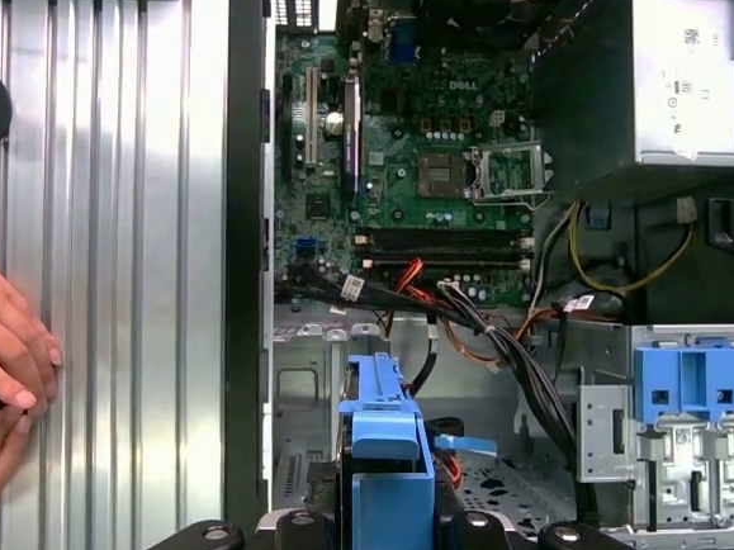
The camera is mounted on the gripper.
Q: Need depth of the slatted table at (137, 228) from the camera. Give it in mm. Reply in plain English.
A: The estimated depth of the slatted table at (137, 228) from the camera is 446 millimetres.
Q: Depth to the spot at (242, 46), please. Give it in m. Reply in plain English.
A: From the lens, the spot at (242, 46) is about 0.288 metres away.
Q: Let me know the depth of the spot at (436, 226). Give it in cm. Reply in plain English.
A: The camera sees the spot at (436, 226) at a depth of 45.7 centimetres.
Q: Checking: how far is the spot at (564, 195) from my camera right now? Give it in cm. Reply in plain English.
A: From the viewpoint of this photo, the spot at (564, 195) is 42.9 centimetres away.
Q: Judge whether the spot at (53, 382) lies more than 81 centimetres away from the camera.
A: no
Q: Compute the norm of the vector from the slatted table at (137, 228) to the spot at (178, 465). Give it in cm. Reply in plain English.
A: Between the slatted table at (137, 228) and the spot at (178, 465), the distance is 21.6 centimetres.
